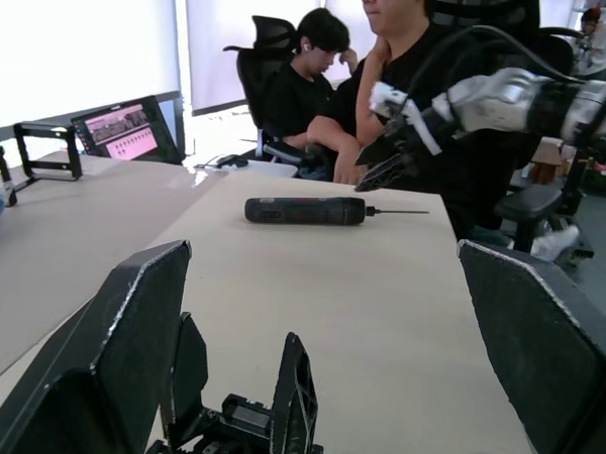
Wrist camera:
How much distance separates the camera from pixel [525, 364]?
75 mm

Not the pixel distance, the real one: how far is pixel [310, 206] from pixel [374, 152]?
118 mm

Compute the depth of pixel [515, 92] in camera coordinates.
436 mm

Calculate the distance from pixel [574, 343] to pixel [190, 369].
159 mm

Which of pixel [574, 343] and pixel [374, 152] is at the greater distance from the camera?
pixel [374, 152]

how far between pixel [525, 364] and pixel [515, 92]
443 mm

